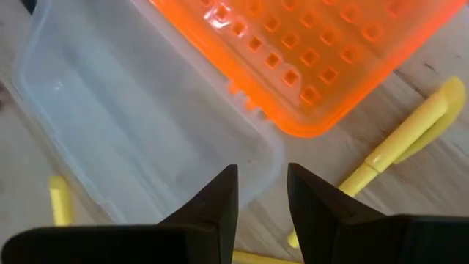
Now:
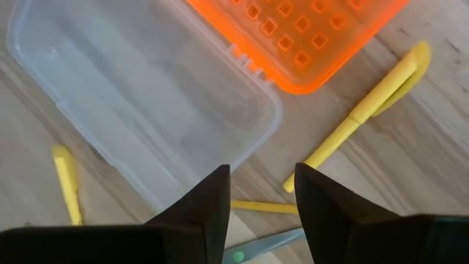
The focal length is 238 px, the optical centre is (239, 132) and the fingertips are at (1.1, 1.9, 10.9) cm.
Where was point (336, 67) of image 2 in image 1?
[350, 106]
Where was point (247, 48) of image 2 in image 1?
[245, 84]
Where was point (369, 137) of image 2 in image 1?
[390, 187]
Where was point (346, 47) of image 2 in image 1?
[361, 83]
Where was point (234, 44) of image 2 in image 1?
[231, 79]
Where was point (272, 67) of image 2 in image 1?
[274, 105]
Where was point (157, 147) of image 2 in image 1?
[152, 186]
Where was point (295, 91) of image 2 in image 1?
[301, 132]
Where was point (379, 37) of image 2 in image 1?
[399, 72]
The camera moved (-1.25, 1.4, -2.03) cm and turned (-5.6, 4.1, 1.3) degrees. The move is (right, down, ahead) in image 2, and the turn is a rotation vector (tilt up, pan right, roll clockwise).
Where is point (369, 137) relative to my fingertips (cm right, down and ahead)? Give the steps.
Match in image 1: (390, 187)
Lens distortion: small
Without the rotation = (390, 187) rotated by (5.6, -4.1, -1.3) degrees = (366, 158)
Shift in y = 158 - 137 = 21 px
Pixels from centre = 158 - 132 = 26 px
Depth = (focal length * move down - pixels from centre * move ahead) / shift = (238 * 1.4 - 26 * (-2.03)) / 21 = (333.2 - (-52.78)) / 21 = 385.98 / 21 = 18.4 cm
Right of the camera: about 10.2 cm
Down from the camera: about 0.4 cm
From the fingertips = (right, down, depth) - fingertips = (10.2, 0.4, 18.4) - (1.1, 1.9, 10.9) = (9.1, -1.5, 7.5) cm
Between the fingers? no
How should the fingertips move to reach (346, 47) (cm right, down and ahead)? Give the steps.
Match in image 1: (361, 83)
Lens distortion: small
Without the rotation = (361, 83) rotated by (5.6, -4.1, -1.3) degrees = (342, 58)
Shift in y = 58 - 47 = 11 px
Pixels from centre = 58 - 132 = -74 px
Depth = (focal length * move down - pixels from centre * move ahead) / shift = (238 * 1.4 - (-74) * (-2.03)) / 11 = (333.2 - 150.22) / 11 = 182.98 / 11 = 16.6 cm
Right of the camera: about 7.6 cm
Down from the camera: about -6.0 cm
From the fingertips = (right, down, depth) - fingertips = (7.6, -6.0, 16.6) - (1.1, 1.9, 10.9) = (6.5, -7.9, 5.7) cm
Between the fingers? no
